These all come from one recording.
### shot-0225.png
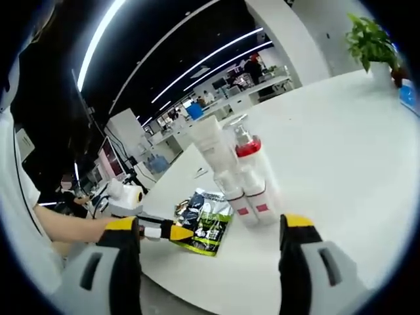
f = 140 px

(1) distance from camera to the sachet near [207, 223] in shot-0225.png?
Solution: approx. 25.0 cm
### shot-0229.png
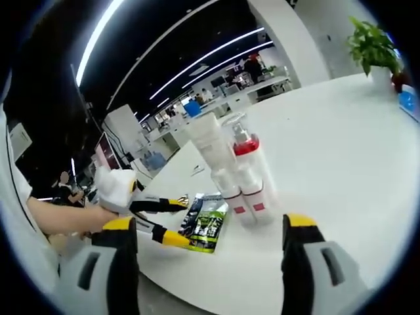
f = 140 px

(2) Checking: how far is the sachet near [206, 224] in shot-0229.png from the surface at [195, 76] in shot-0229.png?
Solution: approx. 560.2 cm
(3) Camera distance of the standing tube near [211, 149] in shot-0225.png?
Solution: approx. 20.9 cm
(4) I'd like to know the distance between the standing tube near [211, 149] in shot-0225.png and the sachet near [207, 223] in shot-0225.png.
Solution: approx. 14.8 cm
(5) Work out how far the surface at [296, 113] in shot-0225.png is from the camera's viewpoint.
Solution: approx. 46.9 cm
